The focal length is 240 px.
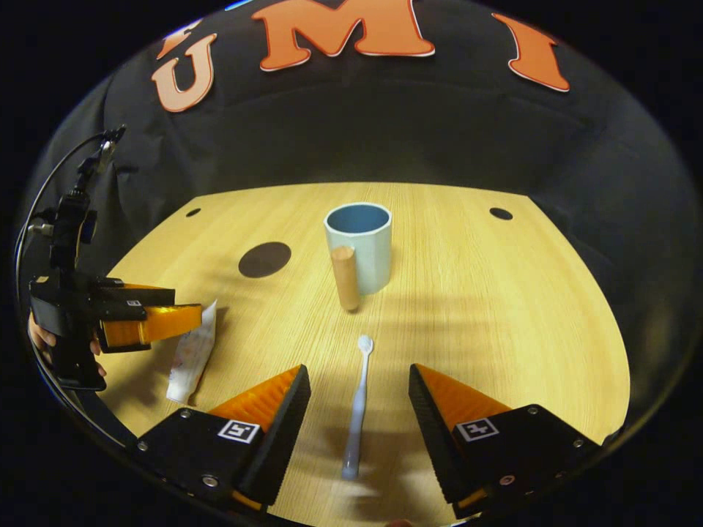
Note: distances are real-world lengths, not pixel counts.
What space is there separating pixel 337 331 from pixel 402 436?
0.460ft

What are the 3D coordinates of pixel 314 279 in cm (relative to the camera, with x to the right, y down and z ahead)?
(-4.8, 2.3, 30.4)

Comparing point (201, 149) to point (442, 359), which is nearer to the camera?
point (442, 359)

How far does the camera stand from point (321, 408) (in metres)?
0.175

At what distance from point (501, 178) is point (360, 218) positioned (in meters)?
0.440

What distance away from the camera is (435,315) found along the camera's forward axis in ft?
0.804

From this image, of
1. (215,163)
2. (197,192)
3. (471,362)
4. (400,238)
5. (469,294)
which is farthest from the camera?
(197,192)

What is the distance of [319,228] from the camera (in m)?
0.411

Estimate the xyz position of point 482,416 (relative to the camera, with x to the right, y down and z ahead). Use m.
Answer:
(0.059, 0.077, 0.072)

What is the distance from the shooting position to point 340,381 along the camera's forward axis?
19.6 cm

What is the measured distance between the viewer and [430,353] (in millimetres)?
210

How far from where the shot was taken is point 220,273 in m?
0.342

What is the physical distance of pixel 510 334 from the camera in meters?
0.209

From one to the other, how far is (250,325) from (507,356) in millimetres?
292

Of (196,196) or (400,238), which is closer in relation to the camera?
(400,238)

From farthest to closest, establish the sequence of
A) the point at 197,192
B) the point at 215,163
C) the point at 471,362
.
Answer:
the point at 197,192 → the point at 215,163 → the point at 471,362

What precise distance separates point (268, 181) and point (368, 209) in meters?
0.516

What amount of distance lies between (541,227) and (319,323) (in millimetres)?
470

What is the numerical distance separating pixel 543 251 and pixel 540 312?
6.20 inches

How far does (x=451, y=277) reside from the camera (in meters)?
0.285

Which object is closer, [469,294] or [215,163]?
[469,294]

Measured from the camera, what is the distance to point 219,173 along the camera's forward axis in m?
0.649

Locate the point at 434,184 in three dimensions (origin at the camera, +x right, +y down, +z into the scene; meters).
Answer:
(0.209, -0.227, 0.541)
